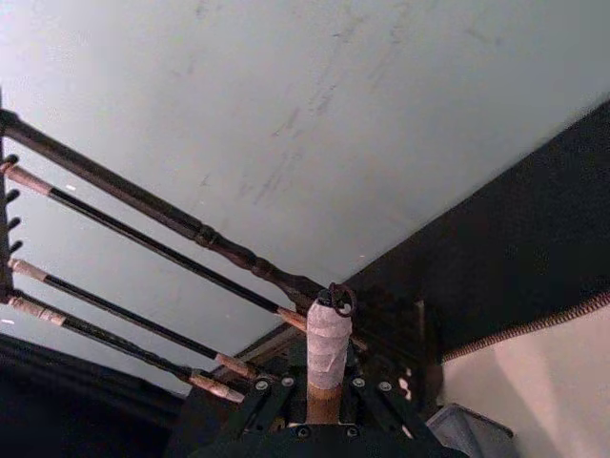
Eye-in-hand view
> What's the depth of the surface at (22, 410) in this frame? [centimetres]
About 88.9 cm from the camera.
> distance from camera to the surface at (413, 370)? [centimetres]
Somewhere near 26.8 cm.
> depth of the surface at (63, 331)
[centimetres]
85.6 cm.
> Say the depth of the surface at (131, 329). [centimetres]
Somewhere near 77.8 cm.
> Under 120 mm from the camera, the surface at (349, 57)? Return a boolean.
False
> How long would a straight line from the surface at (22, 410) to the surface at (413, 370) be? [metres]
Around 1.028 m.
